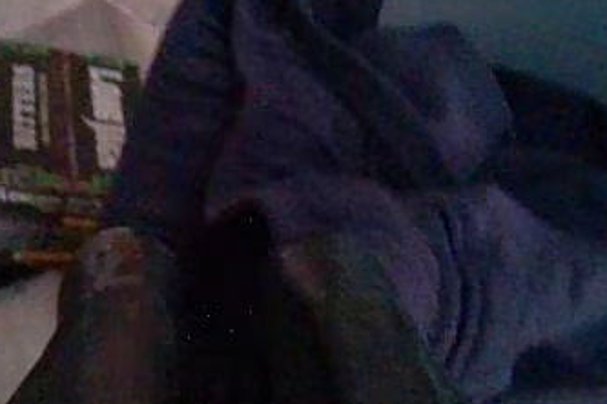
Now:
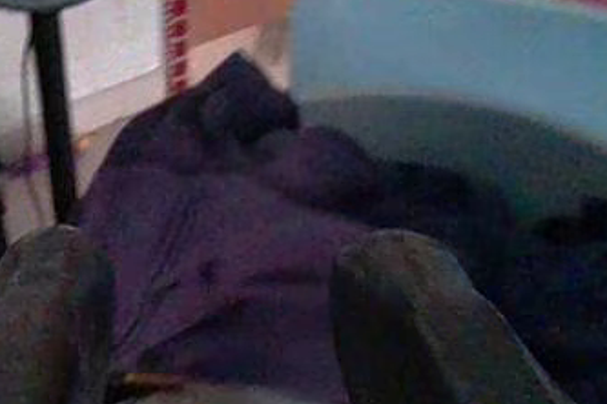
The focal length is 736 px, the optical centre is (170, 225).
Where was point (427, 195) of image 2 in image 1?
[554, 128]
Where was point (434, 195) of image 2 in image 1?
[564, 129]
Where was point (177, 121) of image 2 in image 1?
[264, 21]
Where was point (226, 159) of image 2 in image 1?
[384, 117]
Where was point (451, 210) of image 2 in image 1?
[595, 156]
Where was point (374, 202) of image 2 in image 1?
[507, 148]
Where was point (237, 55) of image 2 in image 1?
out of view
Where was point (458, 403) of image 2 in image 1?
on the gripper
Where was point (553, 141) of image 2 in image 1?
out of view
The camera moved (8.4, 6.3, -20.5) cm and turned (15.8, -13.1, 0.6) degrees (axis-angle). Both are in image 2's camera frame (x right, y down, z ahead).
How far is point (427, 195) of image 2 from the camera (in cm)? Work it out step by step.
In image 1: (554, 128)
Lens distortion: small
Corrected for the turn = (554, 128) rotated by (-15.8, 13.1, -0.6) degrees = (803, 328)
Parallax in x = 803 − 427 = 376 px
Pixels from centre = 803 − 170 = 633 px
Depth = (focal length × move right − pixels from centre × move ahead) / parallax = (736 × 8.4 − 633 × (-20.5)) / 376 = (6182.4 − (-12976.5)) / 376 = 19158.9 / 376 = 51.0 cm
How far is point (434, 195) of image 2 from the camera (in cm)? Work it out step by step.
In image 1: (564, 129)
Lens distortion: small
Corrected for the turn = (564, 129) rotated by (-15.8, 13.1, -0.6) degrees = (817, 329)
Parallax in x = 817 − 434 = 383 px
Pixels from centre = 817 − 170 = 647 px
Depth = (focal length × move right − pixels from centre × move ahead) / parallax = (736 × 8.4 − 647 × (-20.5)) / 383 = (6182.4 − (-13263.5)) / 383 = 19445.9 / 383 = 50.8 cm
